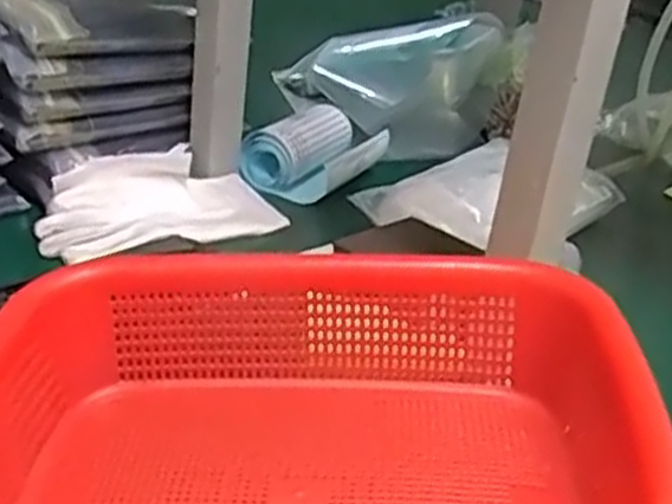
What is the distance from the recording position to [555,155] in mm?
475

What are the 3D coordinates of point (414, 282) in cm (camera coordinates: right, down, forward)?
(4.0, 1.5, 46.8)

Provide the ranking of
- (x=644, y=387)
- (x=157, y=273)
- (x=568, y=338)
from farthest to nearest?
(x=157, y=273) → (x=568, y=338) → (x=644, y=387)

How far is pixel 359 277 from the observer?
47.0 centimetres

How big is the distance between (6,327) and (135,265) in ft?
0.259

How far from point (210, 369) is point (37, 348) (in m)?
0.092

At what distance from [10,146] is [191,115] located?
148 mm

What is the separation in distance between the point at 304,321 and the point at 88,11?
0.314 metres

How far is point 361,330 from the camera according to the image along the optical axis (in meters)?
0.481

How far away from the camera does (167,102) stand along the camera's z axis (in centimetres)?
71.5

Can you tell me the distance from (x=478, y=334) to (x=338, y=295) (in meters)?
0.074

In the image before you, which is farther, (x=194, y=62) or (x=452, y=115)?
(x=452, y=115)

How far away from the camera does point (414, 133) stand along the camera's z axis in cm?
87.5

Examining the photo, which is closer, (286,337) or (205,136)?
(286,337)

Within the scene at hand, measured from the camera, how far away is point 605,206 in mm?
750

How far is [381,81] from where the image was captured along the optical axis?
2.911ft

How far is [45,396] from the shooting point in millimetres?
453

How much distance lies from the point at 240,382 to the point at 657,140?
56.3 centimetres

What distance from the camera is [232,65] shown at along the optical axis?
696mm

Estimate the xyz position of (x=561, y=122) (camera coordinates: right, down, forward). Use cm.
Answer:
(11.3, -6.5, 46.5)

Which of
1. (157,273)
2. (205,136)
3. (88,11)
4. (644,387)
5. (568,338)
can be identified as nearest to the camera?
(644,387)

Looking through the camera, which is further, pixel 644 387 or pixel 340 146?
pixel 340 146

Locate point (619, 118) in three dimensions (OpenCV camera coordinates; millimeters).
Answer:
(277, -130, 908)
